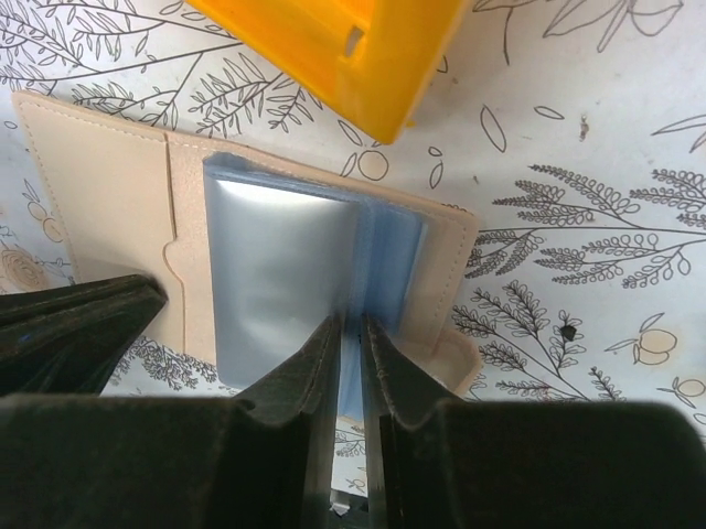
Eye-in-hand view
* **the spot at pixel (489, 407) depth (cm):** 3
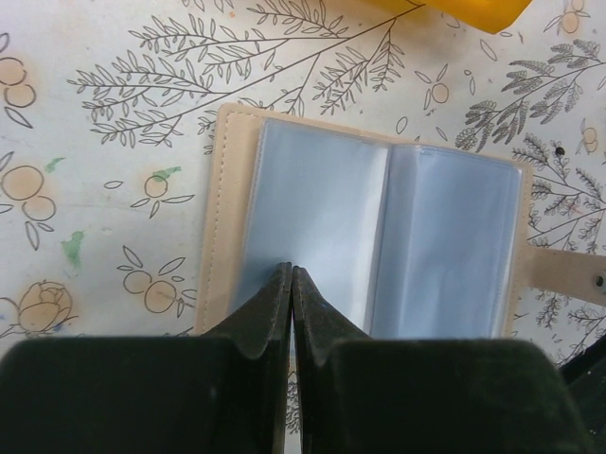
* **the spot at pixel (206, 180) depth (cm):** 14
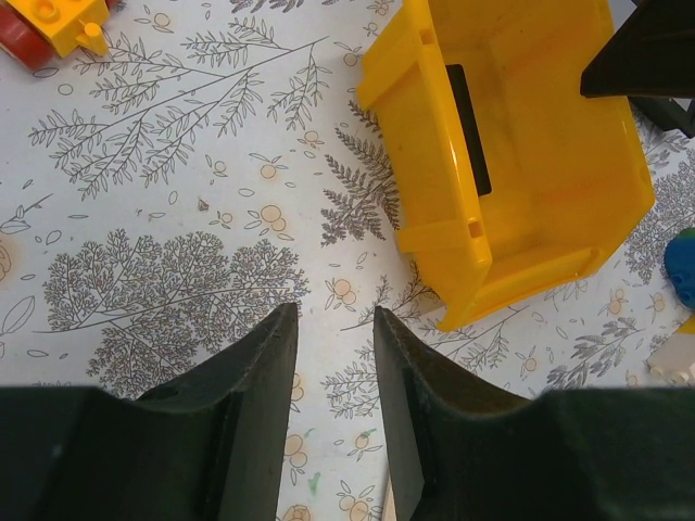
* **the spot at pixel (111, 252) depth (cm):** 22
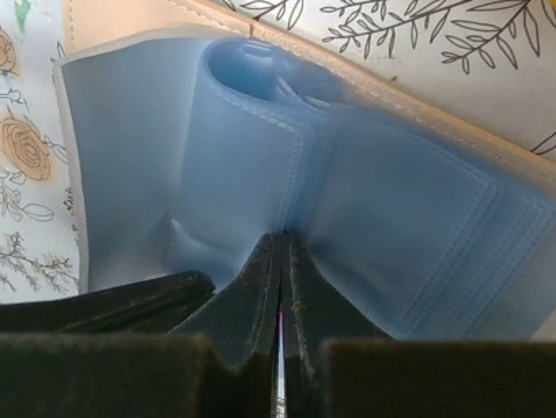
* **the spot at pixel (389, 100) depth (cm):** 12
